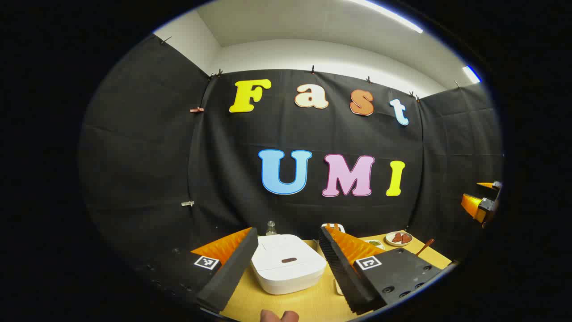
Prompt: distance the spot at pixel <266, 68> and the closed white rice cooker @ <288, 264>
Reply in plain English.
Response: The closed white rice cooker @ <288, 264> lies at a distance from the spot at pixel <266, 68> of about 56.5 inches.

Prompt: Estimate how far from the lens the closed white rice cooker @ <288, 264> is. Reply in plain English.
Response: The z-distance from the camera to the closed white rice cooker @ <288, 264> is 15.3 inches.

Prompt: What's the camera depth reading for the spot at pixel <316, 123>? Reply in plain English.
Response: Measured from the camera, the spot at pixel <316, 123> is 35.5 inches away.

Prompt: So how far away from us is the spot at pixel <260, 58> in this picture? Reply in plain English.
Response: Seen from the camera, the spot at pixel <260, 58> lies at a depth of 36.9 inches.

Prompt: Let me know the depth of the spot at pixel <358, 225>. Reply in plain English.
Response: The estimated depth of the spot at pixel <358, 225> from the camera is 33.5 inches.

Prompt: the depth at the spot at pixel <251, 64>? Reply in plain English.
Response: The distance between the lens and the spot at pixel <251, 64> is 36.8 inches.

